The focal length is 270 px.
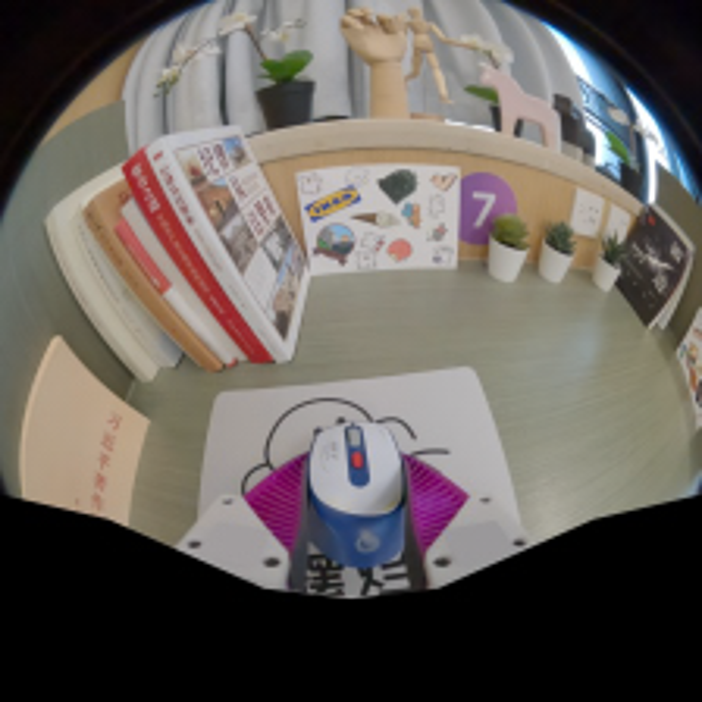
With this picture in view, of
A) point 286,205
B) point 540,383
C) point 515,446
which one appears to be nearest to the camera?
point 515,446

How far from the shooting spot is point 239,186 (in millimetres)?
220

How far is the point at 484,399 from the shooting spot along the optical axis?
227mm

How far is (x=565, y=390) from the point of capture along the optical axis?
8.62 inches

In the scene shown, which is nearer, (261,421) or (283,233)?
(261,421)

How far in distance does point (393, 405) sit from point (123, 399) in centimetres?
33.0

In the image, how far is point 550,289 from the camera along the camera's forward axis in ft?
1.069

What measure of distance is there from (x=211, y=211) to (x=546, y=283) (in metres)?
0.445

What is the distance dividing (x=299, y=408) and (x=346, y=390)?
46 mm

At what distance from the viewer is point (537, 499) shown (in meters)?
0.158

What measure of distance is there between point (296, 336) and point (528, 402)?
0.251 meters

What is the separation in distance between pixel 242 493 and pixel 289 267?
24.7 centimetres

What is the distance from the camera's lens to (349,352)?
278 millimetres

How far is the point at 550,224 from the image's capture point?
31.4 cm

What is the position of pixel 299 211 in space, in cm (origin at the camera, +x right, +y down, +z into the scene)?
(-6.8, -17.9, 31.9)

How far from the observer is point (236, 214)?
21.2 cm

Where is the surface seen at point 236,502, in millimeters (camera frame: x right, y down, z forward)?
(-47, 63, 93)

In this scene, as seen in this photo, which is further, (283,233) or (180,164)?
(283,233)

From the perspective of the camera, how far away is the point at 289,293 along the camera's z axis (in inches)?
11.73

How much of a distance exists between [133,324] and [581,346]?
53.0 cm

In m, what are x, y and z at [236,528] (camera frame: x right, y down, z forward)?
(-0.042, 0.064, 0.077)

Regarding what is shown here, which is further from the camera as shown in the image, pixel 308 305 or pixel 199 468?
pixel 308 305

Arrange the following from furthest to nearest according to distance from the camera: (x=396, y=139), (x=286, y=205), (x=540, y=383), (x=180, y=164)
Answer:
1. (x=286, y=205)
2. (x=396, y=139)
3. (x=540, y=383)
4. (x=180, y=164)
